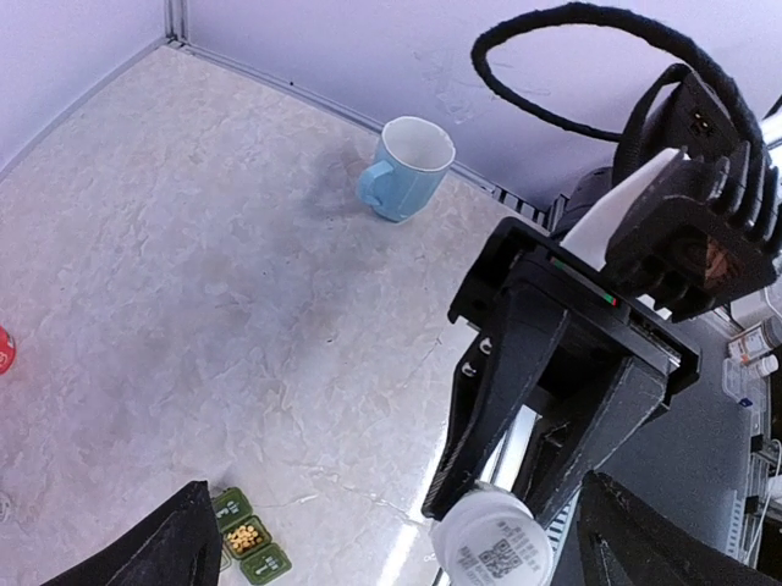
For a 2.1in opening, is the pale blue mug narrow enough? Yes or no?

No

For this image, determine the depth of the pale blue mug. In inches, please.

18.6

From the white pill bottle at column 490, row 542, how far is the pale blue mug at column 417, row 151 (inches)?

17.5

